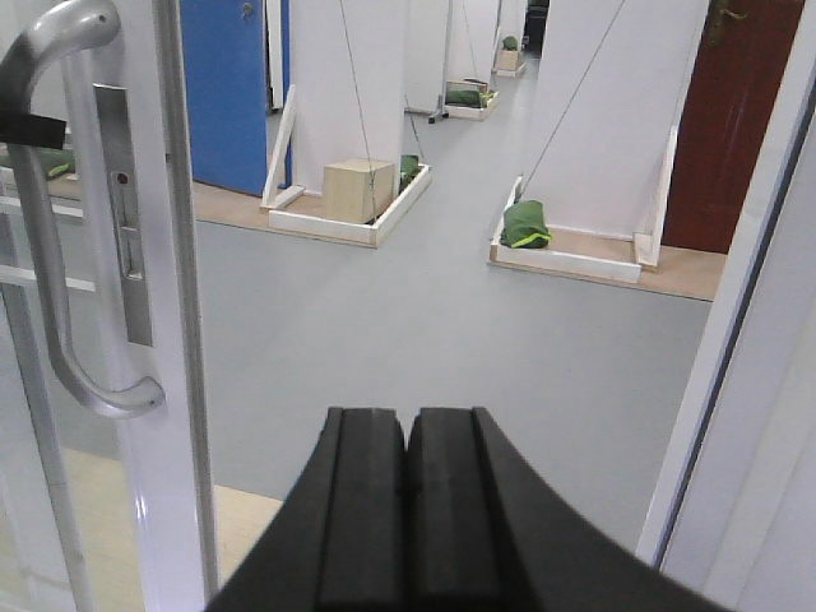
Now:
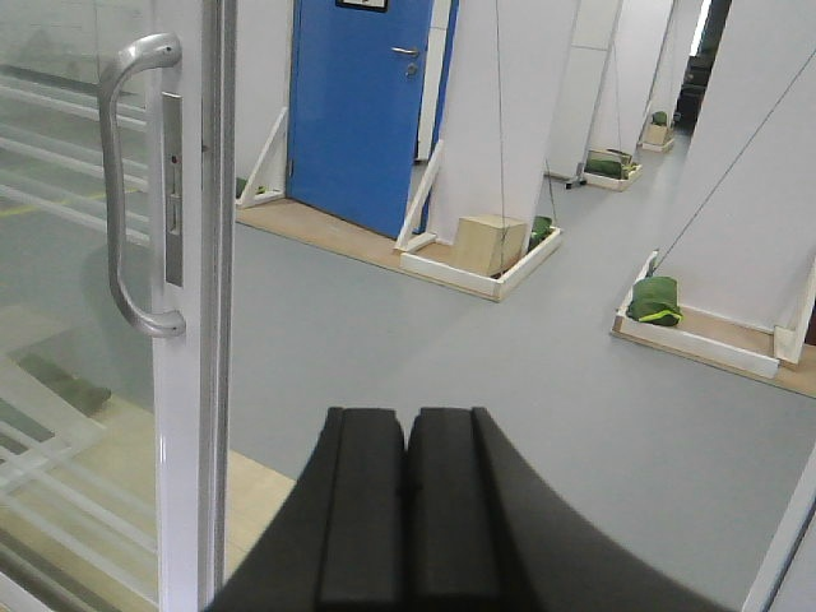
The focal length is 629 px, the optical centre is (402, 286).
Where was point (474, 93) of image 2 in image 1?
[320, 31]
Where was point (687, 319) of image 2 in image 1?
[556, 238]
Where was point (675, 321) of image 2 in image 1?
[545, 243]
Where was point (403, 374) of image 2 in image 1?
[286, 338]
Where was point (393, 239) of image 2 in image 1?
[258, 196]
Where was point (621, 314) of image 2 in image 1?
[495, 243]
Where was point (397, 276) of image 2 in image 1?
[267, 236]
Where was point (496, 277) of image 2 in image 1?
[371, 223]
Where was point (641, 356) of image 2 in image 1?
[519, 281]
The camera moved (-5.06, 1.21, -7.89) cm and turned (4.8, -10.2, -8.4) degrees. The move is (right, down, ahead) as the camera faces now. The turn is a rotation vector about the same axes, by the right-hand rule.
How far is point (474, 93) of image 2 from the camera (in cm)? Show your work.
In image 1: (320, 31)
Lens distortion: small
Corrected for the turn = (320, 31) rotated by (-4.8, 10.2, 8.4) degrees = (466, 90)
Parallax in x = 466 - 474 = -8 px, too small to triangulate
Depth by eye ≈ 332.7 cm
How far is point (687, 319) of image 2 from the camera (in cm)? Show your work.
In image 1: (556, 238)
Lens distortion: small
Corrected for the turn = (556, 238) rotated by (-4.8, 10.2, 8.4) degrees = (683, 322)
Parallax in x = 683 - 687 = -4 px, too small to triangulate
Depth by eye ≈ 306.9 cm
